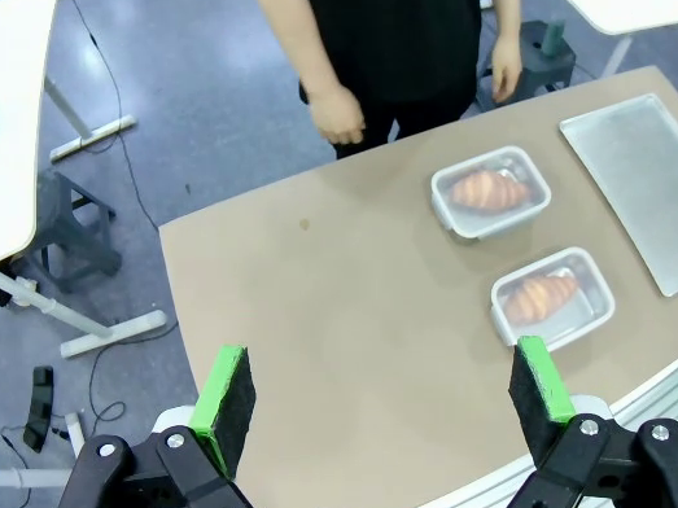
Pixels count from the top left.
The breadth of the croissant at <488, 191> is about 2.8 inches.
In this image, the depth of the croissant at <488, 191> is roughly 32.7 inches.
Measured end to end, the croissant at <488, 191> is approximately 5.7 inches.
